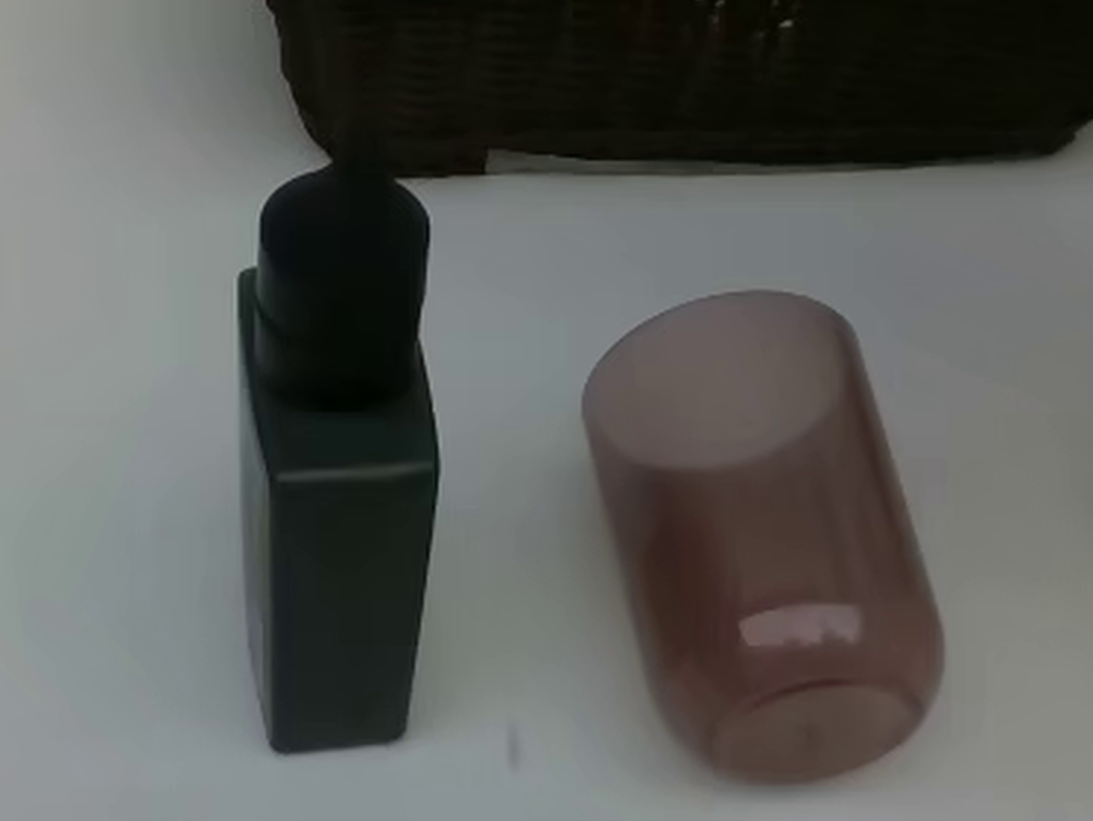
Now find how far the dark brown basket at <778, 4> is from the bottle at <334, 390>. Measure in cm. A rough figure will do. 22 centimeters
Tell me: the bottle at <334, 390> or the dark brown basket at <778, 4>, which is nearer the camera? the bottle
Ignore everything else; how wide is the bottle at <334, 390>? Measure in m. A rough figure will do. 0.04 meters
